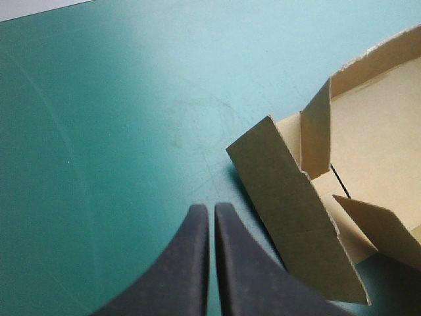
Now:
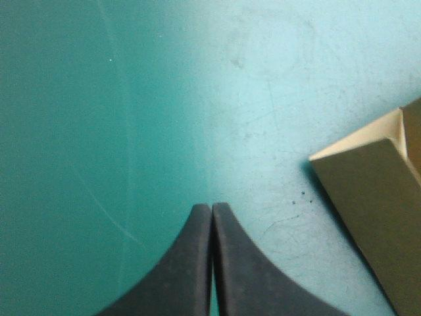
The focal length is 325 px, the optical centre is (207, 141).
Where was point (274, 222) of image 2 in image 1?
hidden
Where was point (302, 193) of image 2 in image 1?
hidden
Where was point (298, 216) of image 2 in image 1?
hidden
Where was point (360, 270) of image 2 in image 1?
hidden
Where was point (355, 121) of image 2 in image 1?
hidden
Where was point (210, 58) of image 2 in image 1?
[152, 145]
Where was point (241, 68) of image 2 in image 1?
[179, 147]
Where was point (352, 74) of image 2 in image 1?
hidden
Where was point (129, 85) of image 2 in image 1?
[87, 179]
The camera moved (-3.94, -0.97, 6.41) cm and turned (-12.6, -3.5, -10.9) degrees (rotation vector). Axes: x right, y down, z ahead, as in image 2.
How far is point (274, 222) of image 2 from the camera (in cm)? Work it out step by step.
Match in image 1: hidden, so can't triangulate
Depth ≈ 31.5 cm
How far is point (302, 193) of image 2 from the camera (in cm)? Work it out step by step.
Match in image 1: hidden, so can't triangulate
Depth ≈ 32.2 cm
